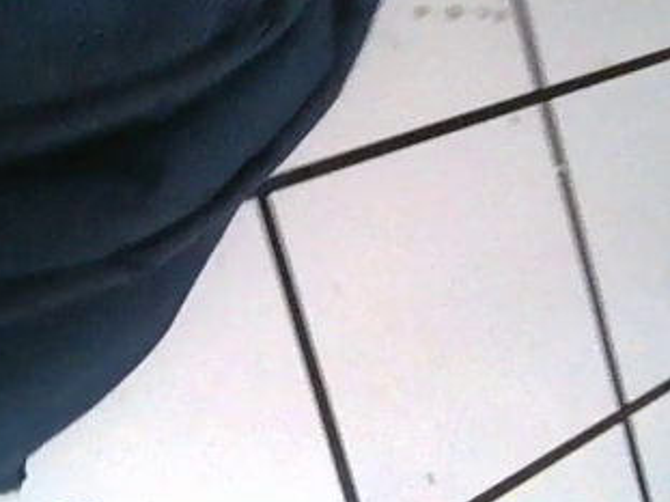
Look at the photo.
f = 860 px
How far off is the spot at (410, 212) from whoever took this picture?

9.0 inches.

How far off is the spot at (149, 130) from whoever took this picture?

5.1 inches.

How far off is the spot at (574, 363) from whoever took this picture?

10.2 inches.

